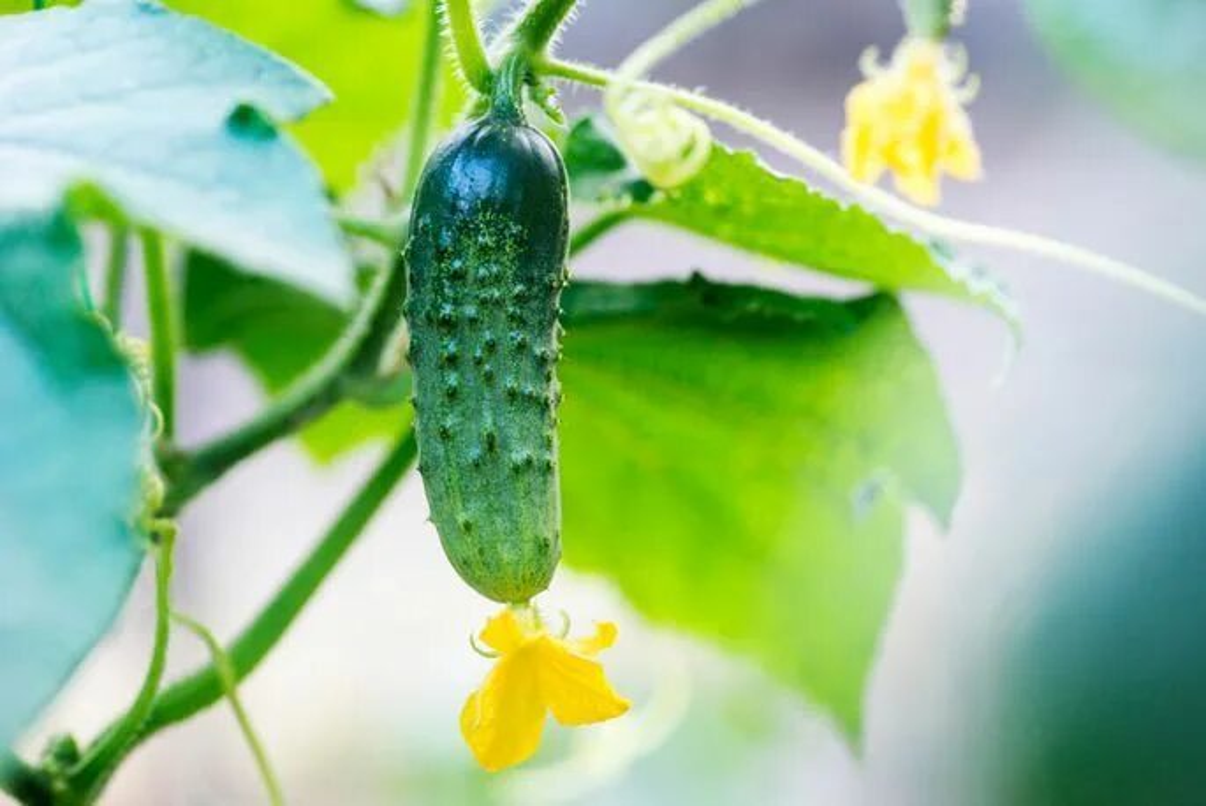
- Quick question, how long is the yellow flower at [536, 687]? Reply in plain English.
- Around 3.6 cm long.
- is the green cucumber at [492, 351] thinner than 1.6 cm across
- no
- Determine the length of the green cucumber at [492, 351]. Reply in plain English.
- About 9.1 cm.
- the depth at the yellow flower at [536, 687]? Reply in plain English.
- It's about 52.7 cm away.
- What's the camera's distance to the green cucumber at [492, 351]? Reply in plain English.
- The green cucumber at [492, 351] sits about 50.2 cm away.
